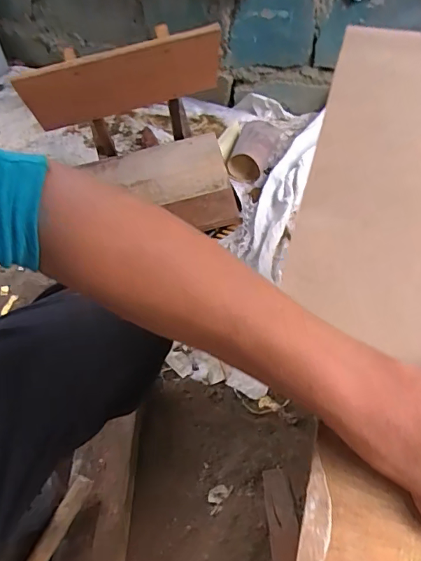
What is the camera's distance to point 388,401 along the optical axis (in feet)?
0.71

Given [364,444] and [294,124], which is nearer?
[364,444]

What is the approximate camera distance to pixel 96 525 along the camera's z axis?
0.68 m

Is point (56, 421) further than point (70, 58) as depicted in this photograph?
No

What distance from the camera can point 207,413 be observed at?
2.754 ft

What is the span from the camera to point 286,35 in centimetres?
120.2

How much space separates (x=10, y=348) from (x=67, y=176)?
27.0 cm

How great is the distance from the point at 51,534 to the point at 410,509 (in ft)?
2.04

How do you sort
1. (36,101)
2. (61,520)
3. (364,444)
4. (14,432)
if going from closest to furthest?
(364,444)
(14,432)
(61,520)
(36,101)

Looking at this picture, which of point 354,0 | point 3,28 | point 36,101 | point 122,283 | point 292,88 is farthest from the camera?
point 3,28

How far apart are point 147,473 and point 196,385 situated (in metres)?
0.18

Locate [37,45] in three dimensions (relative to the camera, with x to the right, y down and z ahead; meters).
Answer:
(-0.566, -0.768, 1.477)

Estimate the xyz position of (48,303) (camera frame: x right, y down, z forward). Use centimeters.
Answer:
(-18.4, 2.6, 51.6)

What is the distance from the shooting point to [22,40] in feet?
4.87

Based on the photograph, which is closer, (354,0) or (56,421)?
(56,421)

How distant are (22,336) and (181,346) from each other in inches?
18.07

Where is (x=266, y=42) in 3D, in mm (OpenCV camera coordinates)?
(153, -646, 1221)

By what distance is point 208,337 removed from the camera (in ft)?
0.80

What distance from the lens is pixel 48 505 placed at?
0.70m

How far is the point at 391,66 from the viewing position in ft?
1.54

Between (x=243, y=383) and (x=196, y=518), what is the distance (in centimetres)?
23.9

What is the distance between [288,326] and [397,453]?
0.251 feet

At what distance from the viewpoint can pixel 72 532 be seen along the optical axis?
70.0cm
